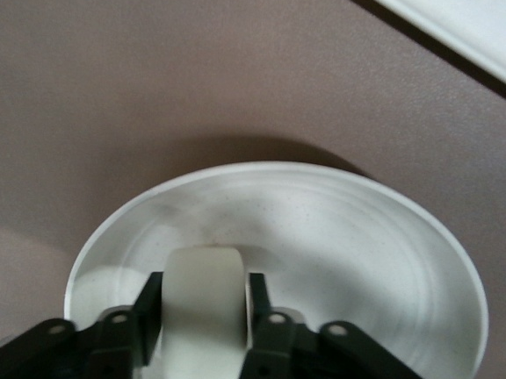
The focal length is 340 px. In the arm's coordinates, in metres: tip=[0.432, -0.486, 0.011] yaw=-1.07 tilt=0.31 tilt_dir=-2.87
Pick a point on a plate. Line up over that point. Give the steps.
Plate: at (344, 249)
Spot straight below the gripper: (210, 281)
Offset right in the picture ≈ 0.064 m
Offset up in the picture ≈ 0.030 m
Picture right, in the arm's axes = (cos(yaw), sin(yaw)) = (cos(-1.07), sin(-1.07)) = (0.480, -0.877)
Picture up, in the arm's axes = (-sin(yaw), cos(yaw)) = (0.877, 0.480)
Move = offset right × picture right + offset up × picture up = 0.064 × (0.480, -0.877) + 0.030 × (0.877, 0.480) = (0.057, -0.042) m
Target = tip + move = (0.432, -0.486) + (0.057, -0.042) = (0.489, -0.528) m
Distance to move = √(0.057² + (-0.042)²) = 0.071 m
Lined up already (within 0.02 m)? 0.071 ≥ 0.02, so no
